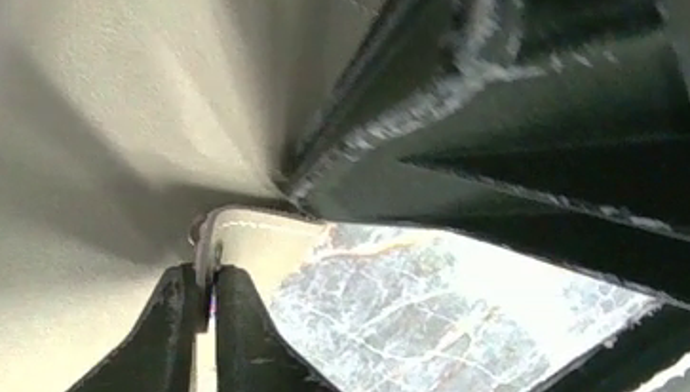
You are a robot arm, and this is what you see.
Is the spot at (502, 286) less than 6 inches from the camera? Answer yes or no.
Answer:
No.
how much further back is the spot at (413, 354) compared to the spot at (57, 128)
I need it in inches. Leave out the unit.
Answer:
3.6
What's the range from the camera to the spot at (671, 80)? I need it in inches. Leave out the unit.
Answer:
4.0
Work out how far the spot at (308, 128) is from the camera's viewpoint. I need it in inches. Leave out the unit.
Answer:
5.9
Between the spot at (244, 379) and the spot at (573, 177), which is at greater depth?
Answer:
spot at (573, 177)
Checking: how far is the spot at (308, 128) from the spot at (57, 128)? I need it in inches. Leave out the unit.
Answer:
1.7
